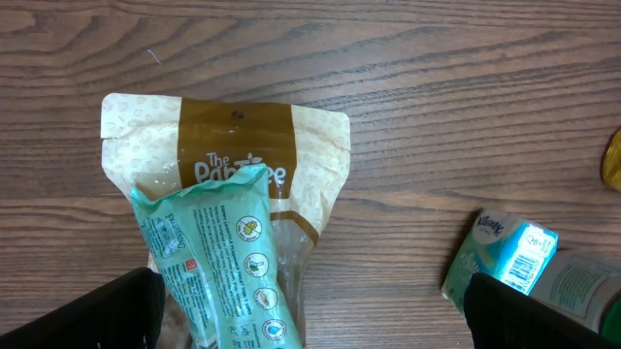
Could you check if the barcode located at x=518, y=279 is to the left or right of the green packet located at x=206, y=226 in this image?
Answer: right
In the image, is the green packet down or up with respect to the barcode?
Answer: up
